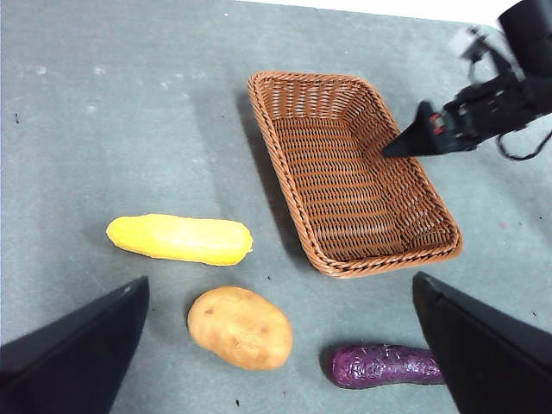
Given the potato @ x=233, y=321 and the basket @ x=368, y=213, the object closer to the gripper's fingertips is the potato.
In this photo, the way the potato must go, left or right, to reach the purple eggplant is right.
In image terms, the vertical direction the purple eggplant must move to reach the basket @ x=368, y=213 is up.
